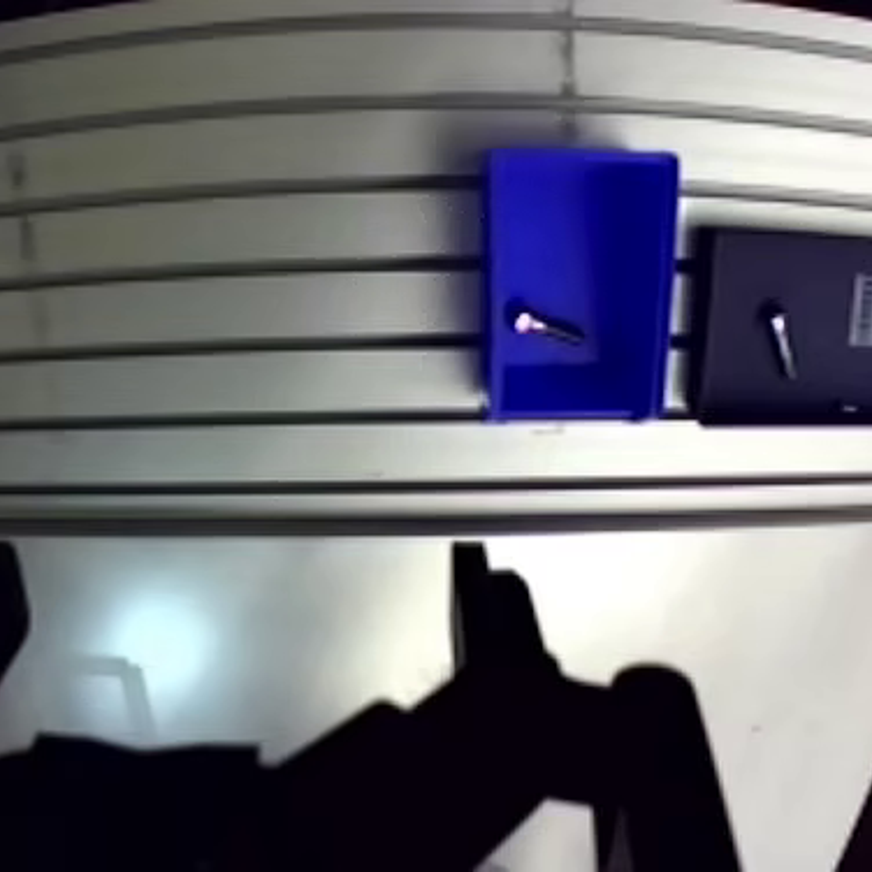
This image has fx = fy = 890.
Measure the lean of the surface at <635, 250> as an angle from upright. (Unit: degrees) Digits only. 10
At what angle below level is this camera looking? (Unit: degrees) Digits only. 70
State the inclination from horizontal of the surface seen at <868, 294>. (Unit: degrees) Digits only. 2
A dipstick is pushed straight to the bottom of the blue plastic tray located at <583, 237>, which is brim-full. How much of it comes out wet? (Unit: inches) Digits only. 2.9
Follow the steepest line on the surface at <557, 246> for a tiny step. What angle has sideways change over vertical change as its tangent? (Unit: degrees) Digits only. 88
